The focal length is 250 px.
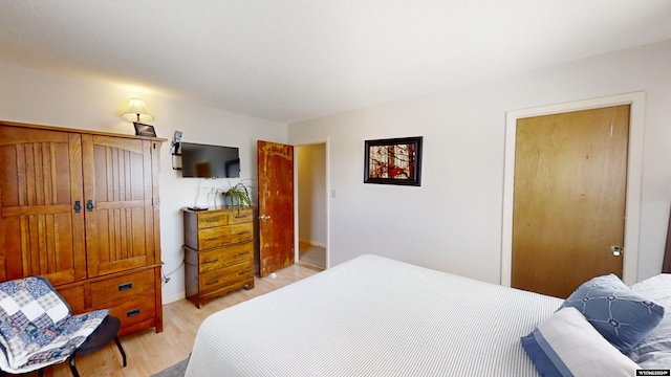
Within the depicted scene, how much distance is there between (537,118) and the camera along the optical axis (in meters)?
2.11

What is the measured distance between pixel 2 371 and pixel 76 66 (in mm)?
2088

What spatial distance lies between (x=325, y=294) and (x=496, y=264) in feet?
5.79

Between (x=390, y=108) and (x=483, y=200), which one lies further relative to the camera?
(x=390, y=108)

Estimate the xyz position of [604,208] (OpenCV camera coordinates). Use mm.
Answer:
(2033, 155, 1881)

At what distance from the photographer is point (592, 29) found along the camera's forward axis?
4.96ft

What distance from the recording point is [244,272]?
10.1 feet

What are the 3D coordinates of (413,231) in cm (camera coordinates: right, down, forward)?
(89, 50, 283)

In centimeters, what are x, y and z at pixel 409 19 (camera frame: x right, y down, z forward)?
(42, -95, 140)

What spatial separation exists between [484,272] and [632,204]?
1146 mm

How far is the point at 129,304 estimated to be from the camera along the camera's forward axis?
2.12 meters

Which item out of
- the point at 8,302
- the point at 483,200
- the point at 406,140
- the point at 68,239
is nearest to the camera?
the point at 8,302

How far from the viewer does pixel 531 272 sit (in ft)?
7.20

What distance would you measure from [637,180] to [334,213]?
9.36 ft

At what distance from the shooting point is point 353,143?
3311 mm

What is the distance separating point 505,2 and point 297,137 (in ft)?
10.2

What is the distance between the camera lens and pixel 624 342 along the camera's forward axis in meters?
0.83

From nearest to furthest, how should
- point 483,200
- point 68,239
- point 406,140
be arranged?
point 68,239, point 483,200, point 406,140

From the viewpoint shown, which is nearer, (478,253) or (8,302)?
(8,302)

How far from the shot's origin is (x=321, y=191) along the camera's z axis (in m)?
5.05

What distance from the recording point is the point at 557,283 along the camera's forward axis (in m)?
2.08

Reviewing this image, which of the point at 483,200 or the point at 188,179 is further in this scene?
the point at 188,179

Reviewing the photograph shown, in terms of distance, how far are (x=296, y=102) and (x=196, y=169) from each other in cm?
139
